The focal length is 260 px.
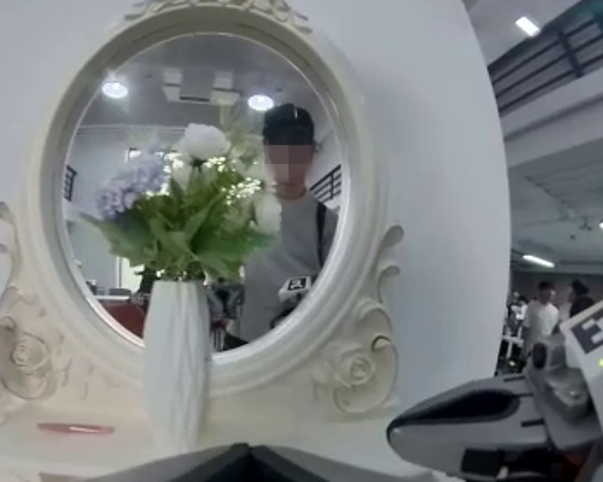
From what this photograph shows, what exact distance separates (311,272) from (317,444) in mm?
256

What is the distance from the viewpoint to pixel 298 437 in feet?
0.978

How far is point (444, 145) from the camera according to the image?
535 millimetres

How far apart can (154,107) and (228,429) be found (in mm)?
514

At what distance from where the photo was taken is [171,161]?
0.232 meters

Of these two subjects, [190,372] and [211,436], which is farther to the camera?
[211,436]

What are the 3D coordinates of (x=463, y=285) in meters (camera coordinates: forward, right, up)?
(0.502, 0.332, -0.075)

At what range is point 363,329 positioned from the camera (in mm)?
386

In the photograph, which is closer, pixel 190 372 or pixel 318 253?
pixel 190 372

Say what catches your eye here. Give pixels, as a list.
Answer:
- oval mirror (154, 92)

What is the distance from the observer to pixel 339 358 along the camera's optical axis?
36.1cm

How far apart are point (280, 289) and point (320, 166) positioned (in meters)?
0.210

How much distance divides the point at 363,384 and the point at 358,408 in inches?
2.00

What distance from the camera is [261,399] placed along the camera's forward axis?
32.5 centimetres

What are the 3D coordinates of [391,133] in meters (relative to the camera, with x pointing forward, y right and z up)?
(0.485, 0.164, 0.198)

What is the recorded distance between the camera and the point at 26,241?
247mm

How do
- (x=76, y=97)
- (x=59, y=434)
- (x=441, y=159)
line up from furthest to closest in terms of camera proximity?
(x=441, y=159) → (x=76, y=97) → (x=59, y=434)

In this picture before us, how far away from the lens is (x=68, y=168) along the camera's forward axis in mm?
315
